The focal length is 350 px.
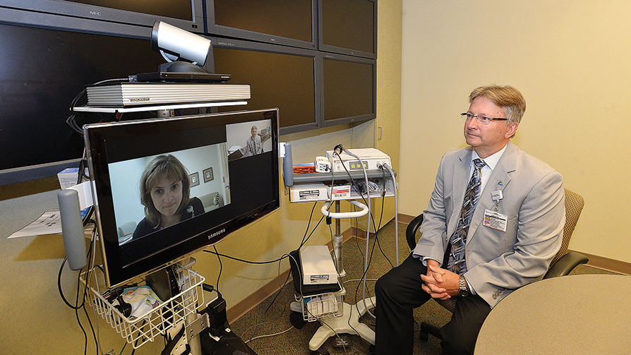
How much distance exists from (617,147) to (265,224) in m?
2.67

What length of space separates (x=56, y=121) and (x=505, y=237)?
1817 millimetres

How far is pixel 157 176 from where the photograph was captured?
1.05m

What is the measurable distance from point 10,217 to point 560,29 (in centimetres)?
354

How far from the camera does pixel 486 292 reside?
153 centimetres

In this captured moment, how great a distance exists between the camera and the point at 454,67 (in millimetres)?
3209

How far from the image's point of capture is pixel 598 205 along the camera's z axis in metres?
2.77

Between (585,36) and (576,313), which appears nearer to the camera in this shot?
(576,313)

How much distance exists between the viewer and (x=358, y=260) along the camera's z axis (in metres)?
2.98

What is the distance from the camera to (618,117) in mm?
2598

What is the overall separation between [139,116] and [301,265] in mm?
1087

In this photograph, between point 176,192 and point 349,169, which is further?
point 349,169

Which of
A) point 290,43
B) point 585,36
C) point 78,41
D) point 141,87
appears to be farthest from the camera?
point 585,36

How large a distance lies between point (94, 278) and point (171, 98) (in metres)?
0.87

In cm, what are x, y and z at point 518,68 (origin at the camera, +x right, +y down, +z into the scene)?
(169, -91, 292)

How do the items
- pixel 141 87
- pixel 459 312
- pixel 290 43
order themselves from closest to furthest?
pixel 141 87 → pixel 459 312 → pixel 290 43

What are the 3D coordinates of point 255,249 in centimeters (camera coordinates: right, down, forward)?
(-39, 47, 228)

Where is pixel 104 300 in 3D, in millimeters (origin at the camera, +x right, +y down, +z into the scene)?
(-646, 375, 1072)

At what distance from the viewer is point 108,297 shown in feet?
3.68

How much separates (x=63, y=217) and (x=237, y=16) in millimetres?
1194

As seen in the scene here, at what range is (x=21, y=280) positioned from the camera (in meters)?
1.22

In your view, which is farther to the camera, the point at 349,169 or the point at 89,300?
the point at 349,169

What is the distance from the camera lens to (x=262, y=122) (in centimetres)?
142
